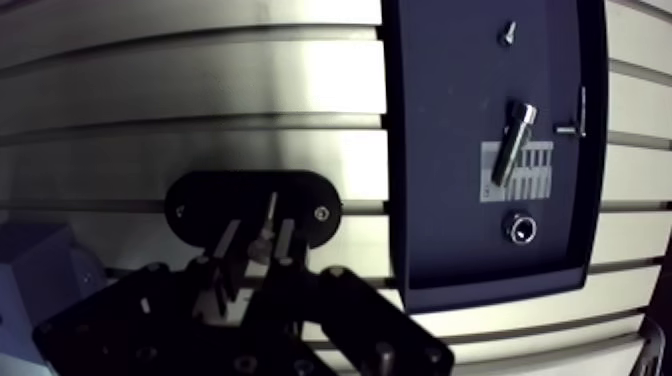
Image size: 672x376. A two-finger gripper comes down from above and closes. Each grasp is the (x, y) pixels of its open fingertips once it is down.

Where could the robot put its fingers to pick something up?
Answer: [[486, 219], [544, 228]]

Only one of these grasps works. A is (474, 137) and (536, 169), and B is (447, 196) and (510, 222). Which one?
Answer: A

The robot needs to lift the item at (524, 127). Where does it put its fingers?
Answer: [[493, 134], [531, 156]]

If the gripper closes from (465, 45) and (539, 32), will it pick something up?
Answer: No

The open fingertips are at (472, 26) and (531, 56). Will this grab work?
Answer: Yes

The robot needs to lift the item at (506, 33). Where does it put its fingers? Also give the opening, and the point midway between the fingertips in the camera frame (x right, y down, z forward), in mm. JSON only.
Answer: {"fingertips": [[468, 15], [538, 54]], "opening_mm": 48, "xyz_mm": [97, -92, 185]}

